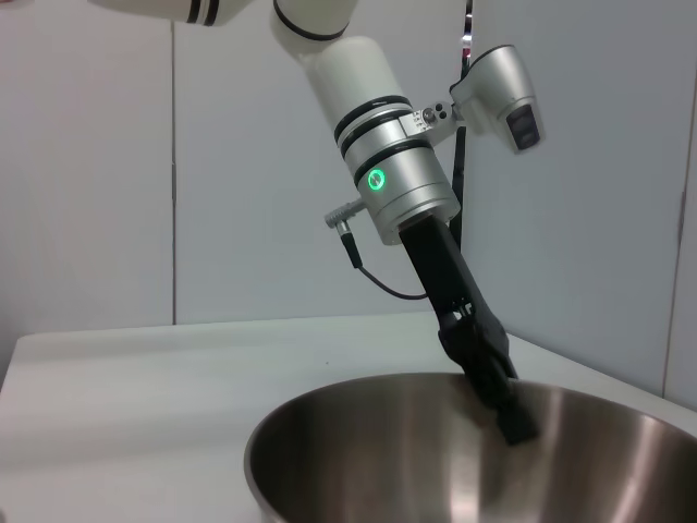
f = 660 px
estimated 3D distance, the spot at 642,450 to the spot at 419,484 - 126 millimetres
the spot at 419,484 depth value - 396 millimetres
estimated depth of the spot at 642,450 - 353 millimetres
